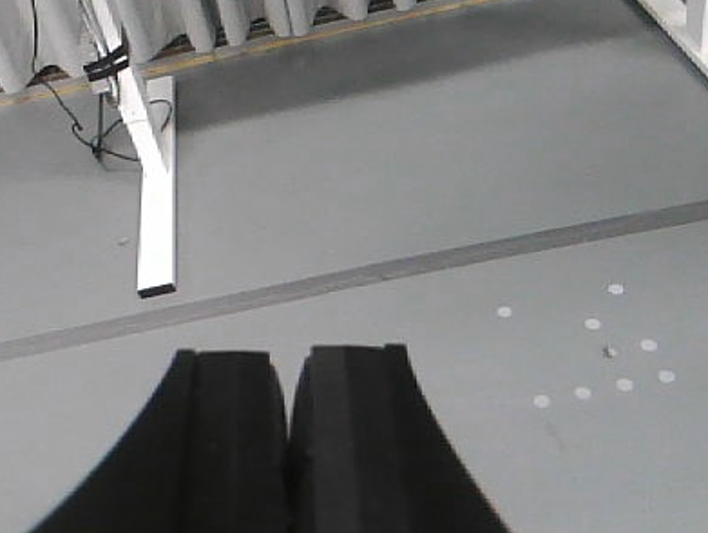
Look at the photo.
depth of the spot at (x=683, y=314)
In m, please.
1.271 m
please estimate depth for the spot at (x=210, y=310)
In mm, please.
1424 mm
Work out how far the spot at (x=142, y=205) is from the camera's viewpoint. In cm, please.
162.3 cm
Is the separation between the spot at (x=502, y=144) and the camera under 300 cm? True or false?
true
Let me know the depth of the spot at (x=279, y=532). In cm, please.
10.2 cm
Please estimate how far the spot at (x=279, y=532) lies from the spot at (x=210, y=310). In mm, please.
1341 mm
